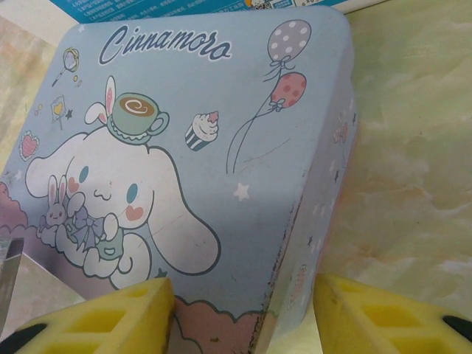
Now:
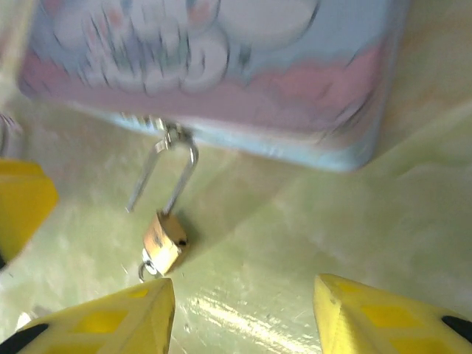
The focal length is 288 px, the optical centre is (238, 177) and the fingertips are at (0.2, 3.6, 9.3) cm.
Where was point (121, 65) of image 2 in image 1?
[70, 233]
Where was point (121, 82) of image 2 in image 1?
[66, 251]
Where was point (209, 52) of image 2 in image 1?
[139, 252]
